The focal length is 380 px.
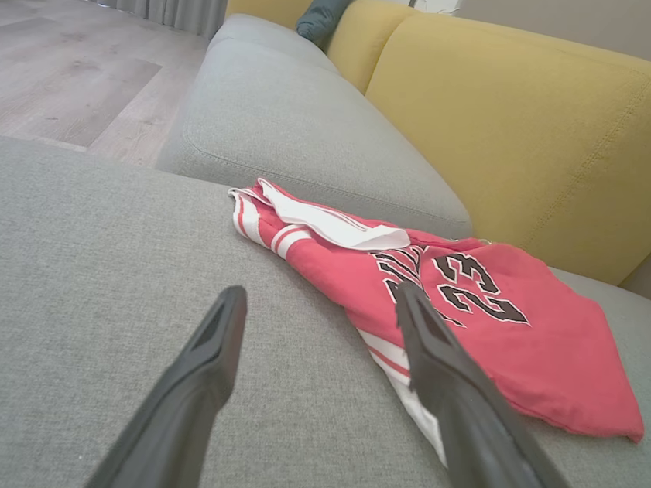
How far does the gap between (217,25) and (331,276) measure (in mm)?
3646

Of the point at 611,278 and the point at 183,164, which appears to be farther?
the point at 611,278

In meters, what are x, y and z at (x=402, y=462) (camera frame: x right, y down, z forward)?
(0.040, 0.114, 0.190)

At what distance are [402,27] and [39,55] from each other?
1.50 m

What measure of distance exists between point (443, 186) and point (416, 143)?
0.33 m

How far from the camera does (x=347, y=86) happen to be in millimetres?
1337

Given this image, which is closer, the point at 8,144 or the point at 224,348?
the point at 224,348

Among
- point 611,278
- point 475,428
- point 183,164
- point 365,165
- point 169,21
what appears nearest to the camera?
point 475,428

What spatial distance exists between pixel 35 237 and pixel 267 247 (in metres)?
0.16

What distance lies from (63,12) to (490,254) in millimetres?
3025

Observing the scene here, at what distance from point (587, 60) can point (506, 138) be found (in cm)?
17.4

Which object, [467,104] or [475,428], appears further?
[467,104]

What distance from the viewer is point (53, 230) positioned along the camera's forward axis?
0.805 feet

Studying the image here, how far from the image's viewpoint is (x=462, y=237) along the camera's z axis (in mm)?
706

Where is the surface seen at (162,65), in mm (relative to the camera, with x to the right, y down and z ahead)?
(-901, -989, 2100)

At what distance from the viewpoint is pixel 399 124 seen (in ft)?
3.89

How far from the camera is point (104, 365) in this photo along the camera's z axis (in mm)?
179

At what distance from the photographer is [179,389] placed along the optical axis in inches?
2.75

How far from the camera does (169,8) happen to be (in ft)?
10.26

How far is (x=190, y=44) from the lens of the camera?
285.3 centimetres

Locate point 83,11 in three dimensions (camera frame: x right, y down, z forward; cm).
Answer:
(-167.3, -161.4, 258.6)

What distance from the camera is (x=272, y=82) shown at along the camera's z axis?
905mm

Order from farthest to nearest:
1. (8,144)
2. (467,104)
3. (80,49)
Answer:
(80,49) > (467,104) > (8,144)
